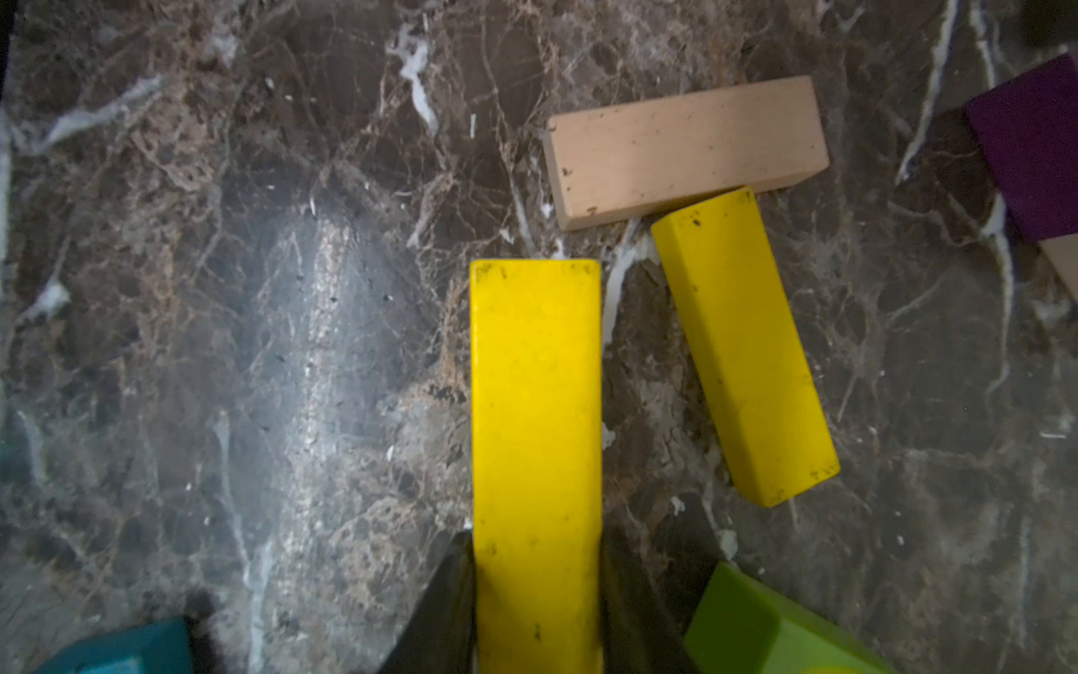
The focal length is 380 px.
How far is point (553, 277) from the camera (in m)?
0.084
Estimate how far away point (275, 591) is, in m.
0.110
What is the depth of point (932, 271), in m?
0.145
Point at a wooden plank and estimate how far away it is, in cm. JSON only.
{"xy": [645, 158], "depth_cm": 11.3}
